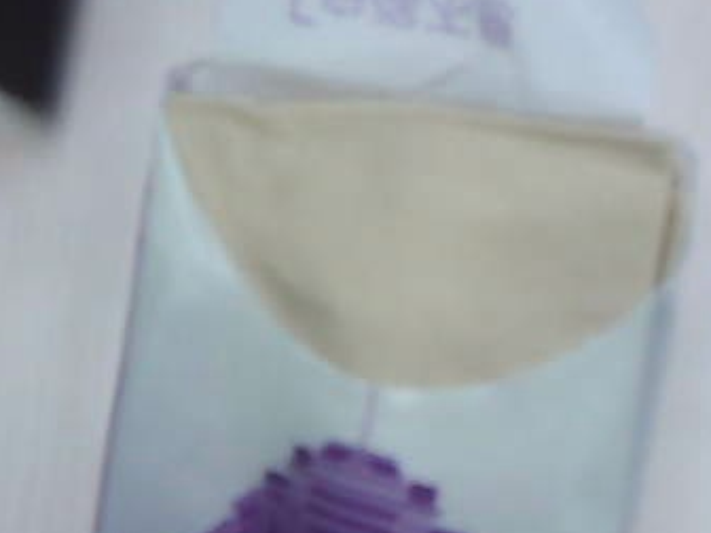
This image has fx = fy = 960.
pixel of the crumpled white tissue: not in this picture
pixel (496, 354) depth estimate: 8.2 centimetres
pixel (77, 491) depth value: 18.5 centimetres
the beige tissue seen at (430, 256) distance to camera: 8.5 centimetres
